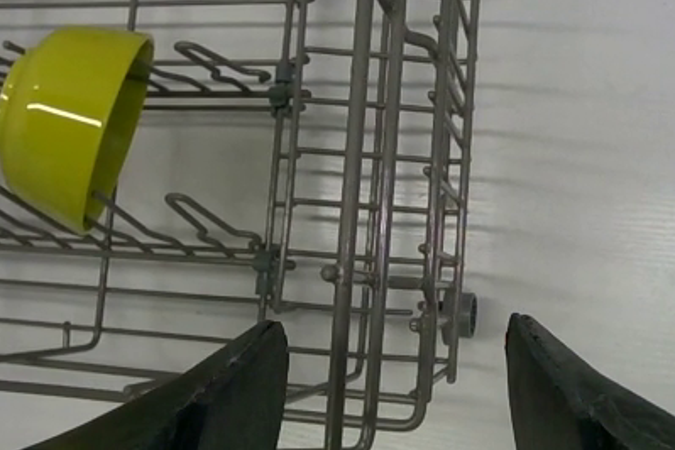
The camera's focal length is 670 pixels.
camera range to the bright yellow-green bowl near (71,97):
31.1 cm
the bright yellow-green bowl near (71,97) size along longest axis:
9.5 cm
